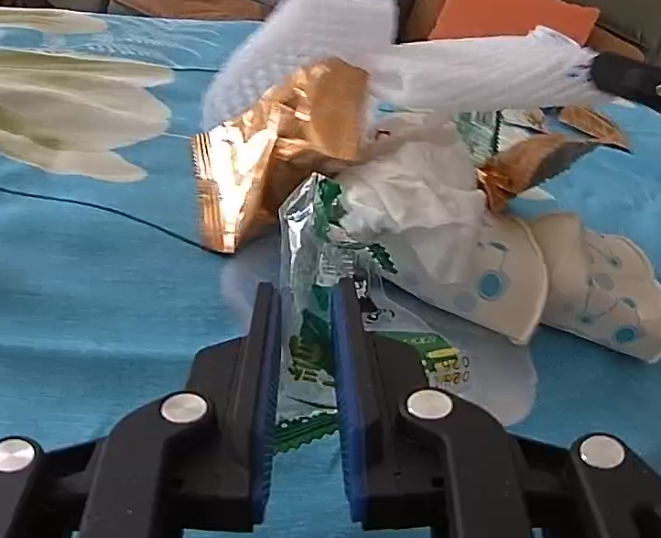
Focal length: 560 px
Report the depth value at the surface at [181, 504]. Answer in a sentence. The surface at [181, 504] sits about 7.2cm away.
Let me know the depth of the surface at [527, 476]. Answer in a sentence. I'd estimate 7.6cm.
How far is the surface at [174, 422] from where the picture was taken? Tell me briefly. Estimated at 7.8cm.
